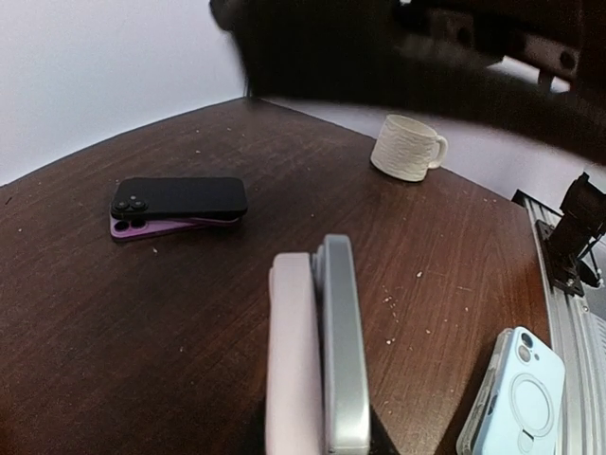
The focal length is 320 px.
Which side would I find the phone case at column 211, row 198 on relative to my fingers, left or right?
Easy: left.
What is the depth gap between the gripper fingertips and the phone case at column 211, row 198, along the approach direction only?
Roughly 24.9 cm ahead of the tips.
